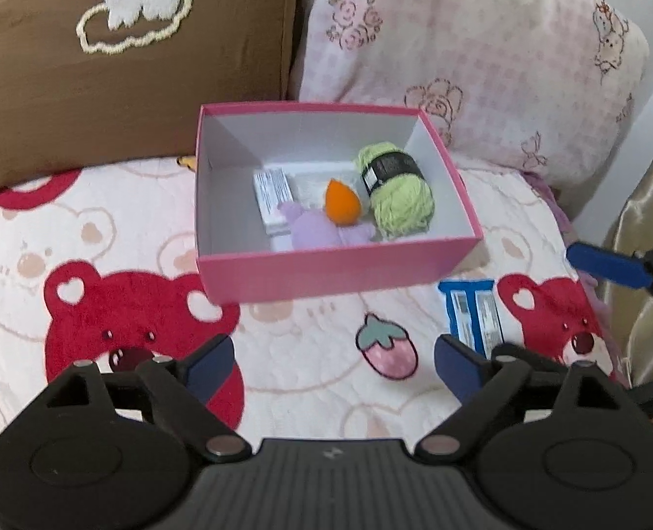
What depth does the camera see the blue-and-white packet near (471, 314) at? Depth: 420 millimetres.
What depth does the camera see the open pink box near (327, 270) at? Depth: 358 millimetres.
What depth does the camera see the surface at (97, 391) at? Depth: 72 millimetres.
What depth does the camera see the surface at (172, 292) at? Depth: 388 millimetres.
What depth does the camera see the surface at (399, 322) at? Depth: 421 millimetres.
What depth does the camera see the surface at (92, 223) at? Depth: 404 millimetres.
